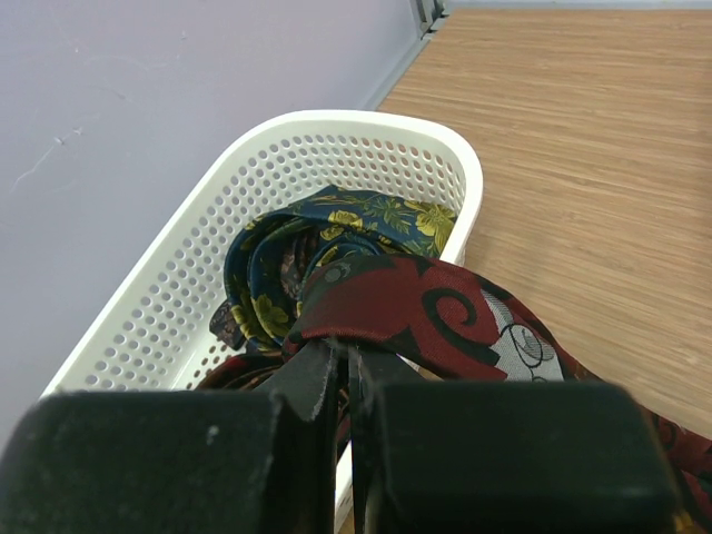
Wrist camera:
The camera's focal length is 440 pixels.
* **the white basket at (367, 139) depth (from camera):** 34.7 centimeters
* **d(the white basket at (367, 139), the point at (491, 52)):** 21.1 centimeters
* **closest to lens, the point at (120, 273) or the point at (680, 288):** the point at (680, 288)
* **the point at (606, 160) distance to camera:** 34.0 centimeters
